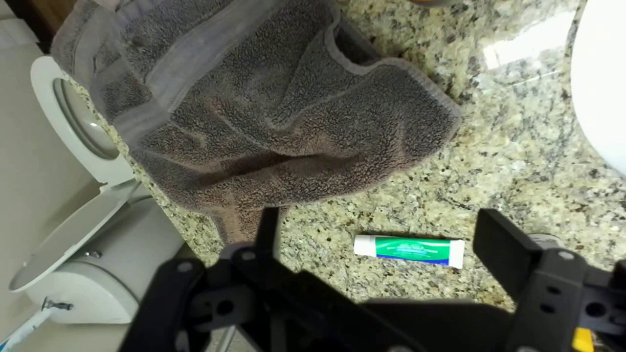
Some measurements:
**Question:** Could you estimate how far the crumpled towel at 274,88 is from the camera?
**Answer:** 0.34 metres

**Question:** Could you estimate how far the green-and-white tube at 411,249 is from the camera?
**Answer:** 0.40 metres

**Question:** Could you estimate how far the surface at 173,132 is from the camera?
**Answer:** 0.42 metres

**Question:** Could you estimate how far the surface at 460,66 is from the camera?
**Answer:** 0.30 metres

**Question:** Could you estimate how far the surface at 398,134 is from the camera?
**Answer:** 0.32 metres

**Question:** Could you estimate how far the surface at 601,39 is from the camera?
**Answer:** 0.26 metres

